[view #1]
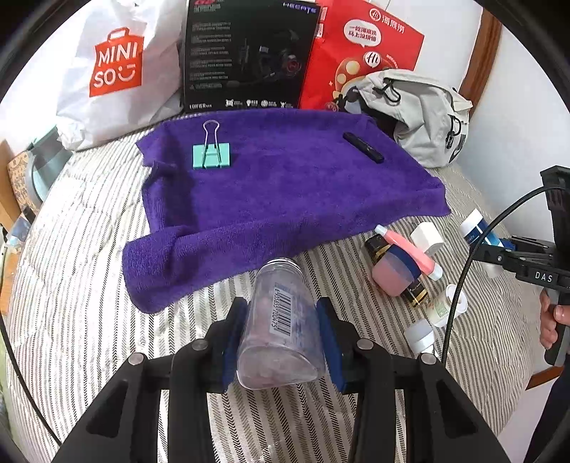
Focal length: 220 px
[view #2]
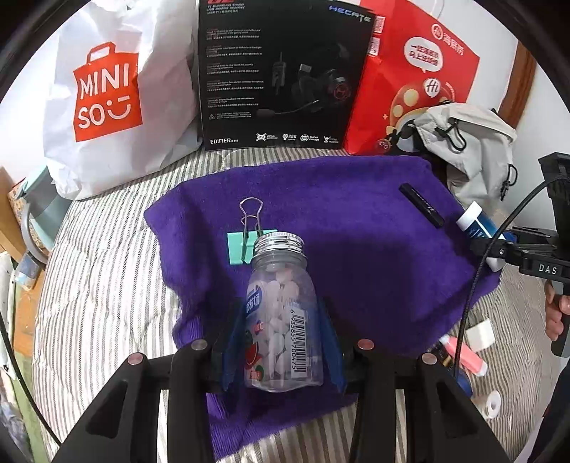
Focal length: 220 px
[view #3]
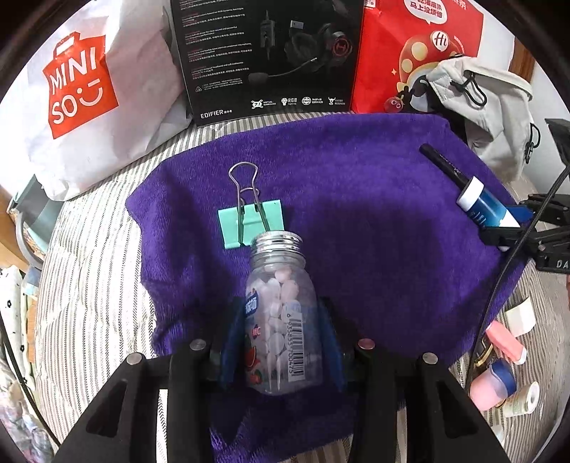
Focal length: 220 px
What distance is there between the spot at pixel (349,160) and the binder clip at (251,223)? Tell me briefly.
About 119 millimeters, straight-line.
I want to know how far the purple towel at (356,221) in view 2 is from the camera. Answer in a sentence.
It's roughly 222 millimeters from the lens.
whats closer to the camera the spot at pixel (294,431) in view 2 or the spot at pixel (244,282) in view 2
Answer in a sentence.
The spot at pixel (294,431) in view 2 is closer.
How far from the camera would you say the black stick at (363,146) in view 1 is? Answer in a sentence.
It's 295 millimeters away.
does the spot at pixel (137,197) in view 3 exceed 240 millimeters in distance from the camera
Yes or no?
No.
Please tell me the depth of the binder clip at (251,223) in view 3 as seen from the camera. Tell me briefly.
138 millimeters from the camera.
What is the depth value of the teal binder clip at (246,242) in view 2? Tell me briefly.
Maybe 173 millimeters.
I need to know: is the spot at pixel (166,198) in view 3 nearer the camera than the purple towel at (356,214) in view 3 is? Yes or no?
Yes.
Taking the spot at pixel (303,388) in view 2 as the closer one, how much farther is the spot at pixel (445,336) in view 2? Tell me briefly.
Just about 20 millimeters.
